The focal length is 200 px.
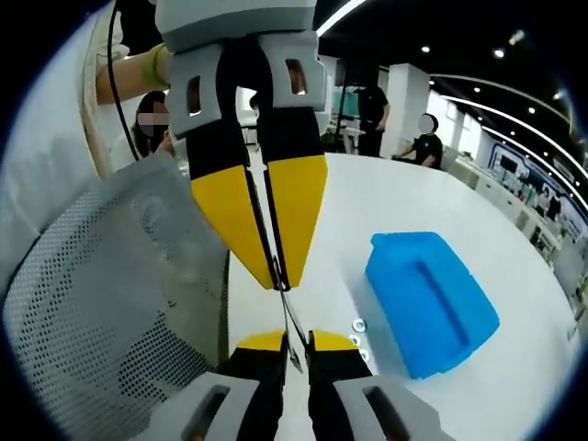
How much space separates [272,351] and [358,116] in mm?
1972

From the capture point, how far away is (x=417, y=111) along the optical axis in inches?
104.91

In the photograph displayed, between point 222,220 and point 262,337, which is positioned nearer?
point 222,220

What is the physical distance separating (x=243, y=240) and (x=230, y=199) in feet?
0.048

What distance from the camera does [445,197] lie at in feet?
1.688

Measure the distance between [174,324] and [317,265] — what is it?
0.181 meters

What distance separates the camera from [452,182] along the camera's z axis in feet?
2.392

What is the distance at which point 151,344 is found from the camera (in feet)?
0.375

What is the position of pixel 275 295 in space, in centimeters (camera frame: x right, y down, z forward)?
(-2.3, 6.5, 20.2)

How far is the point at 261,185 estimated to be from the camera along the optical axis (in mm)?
429

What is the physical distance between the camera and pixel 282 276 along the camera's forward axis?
7.2 centimetres

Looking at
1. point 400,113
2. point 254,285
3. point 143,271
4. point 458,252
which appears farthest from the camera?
point 400,113

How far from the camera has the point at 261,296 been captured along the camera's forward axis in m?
0.199

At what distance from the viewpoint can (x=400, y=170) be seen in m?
0.677

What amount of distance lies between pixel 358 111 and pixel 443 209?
1544 millimetres

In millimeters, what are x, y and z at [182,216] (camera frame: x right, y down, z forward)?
(-129, -21, 192)

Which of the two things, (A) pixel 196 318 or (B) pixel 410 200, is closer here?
(A) pixel 196 318
